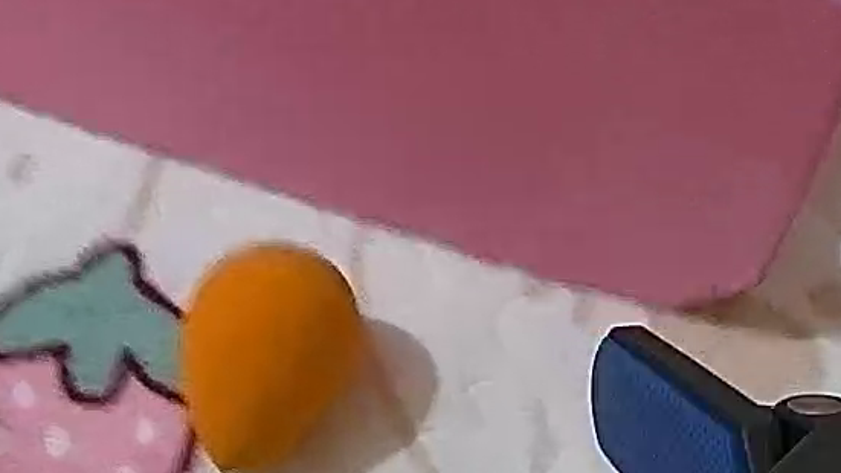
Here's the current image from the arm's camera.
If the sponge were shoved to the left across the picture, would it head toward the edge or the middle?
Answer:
the edge
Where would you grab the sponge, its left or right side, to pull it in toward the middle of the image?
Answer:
right
